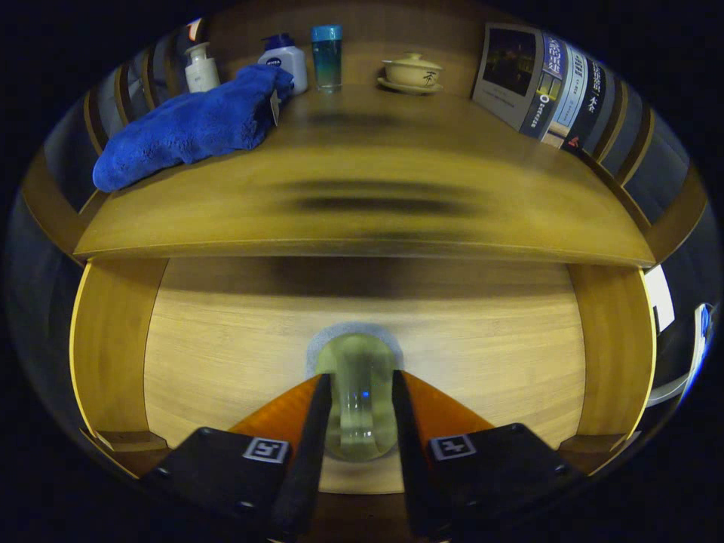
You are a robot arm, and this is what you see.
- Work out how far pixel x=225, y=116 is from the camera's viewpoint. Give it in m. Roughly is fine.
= 0.10
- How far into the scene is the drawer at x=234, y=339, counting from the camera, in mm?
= 190
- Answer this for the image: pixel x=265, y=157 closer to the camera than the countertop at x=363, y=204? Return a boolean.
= False
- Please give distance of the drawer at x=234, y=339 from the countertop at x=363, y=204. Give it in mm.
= 173
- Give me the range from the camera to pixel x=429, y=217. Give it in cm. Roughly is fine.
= 11
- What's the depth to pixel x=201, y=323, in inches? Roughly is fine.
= 8
